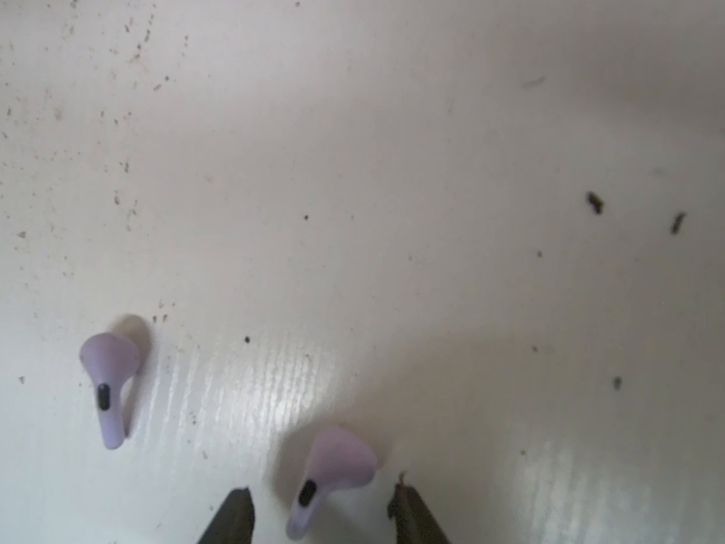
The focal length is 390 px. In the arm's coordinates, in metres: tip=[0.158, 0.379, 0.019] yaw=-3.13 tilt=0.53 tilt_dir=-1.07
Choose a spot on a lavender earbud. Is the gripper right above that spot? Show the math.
Lavender earbud: at (340, 465)
Spot straight below the gripper: (320, 504)
Offset right in the image ≈ 0.004 m
Offset up in the image ≈ 0.009 m
Image right, in the arm's axes = (cos(yaw), sin(yaw)) = (cos(-3.13), sin(-3.13)) = (-1.000, -0.012)
Image up, in the arm's axes = (-sin(yaw), cos(yaw)) = (0.012, -1.000)
Move = offset right × image right + offset up × image up = 0.004 × (-1.000, -0.012) + 0.009 × (0.012, -1.000) = (-0.004, -0.009) m
Target = tip + move = (0.158, 0.379) + (-0.004, -0.009) = (0.154, 0.370) m
Distance to move = √((-0.004)² + (-0.009)²) = 0.010 m
Lined up (within 0.02 m)? 0.010 < 0.02, so yes
